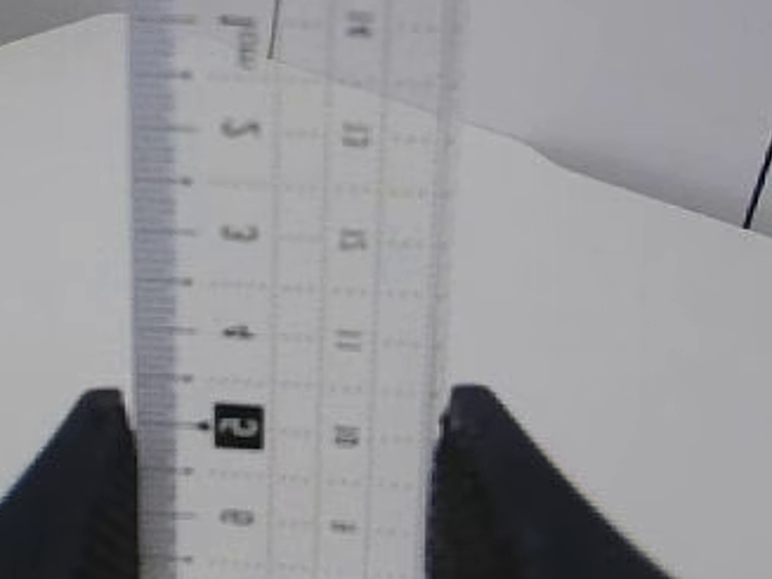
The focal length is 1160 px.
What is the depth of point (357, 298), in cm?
10.8
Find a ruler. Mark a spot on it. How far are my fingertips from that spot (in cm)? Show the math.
Where the fingertips would meet: pixel (279, 420), depth ≈ 12.1 cm
Ruler: pixel (293, 176), depth ≈ 10.5 cm
Ahead = object depth − fingertip depth = 10.5 − 12.1 = -1.6 cm
Right of the fingertips ≈ 0.2 cm
Down from the fingertips ≈ -2.6 cm
Straight-line distance = √(ahead² + right² + down²) = √((-1.6)² + 0.2² + (-2.6)²) = 3.1 cm
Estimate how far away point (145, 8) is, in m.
0.103
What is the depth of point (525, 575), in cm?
8.2
